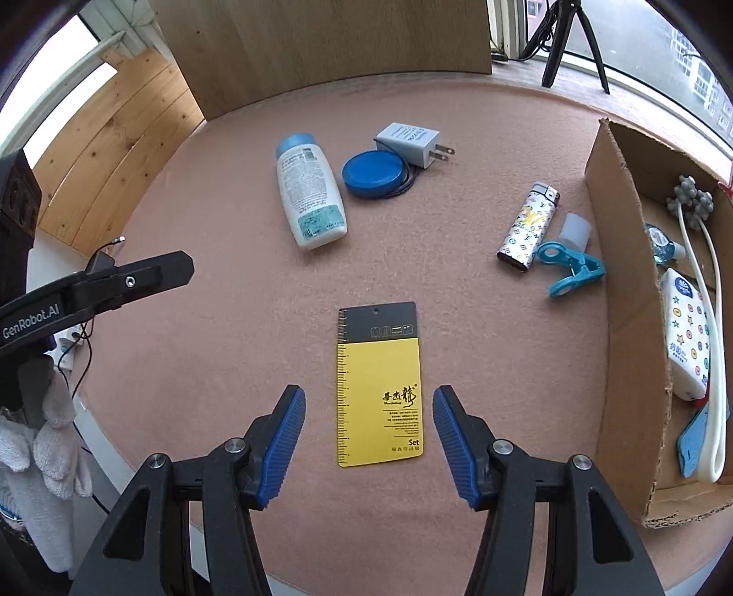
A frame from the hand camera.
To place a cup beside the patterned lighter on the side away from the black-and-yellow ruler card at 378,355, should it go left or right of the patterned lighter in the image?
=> right
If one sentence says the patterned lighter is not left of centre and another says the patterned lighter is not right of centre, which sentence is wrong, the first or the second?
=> the second
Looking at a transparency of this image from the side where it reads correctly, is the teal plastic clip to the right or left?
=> right
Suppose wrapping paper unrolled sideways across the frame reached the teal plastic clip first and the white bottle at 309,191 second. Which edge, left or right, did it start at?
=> right
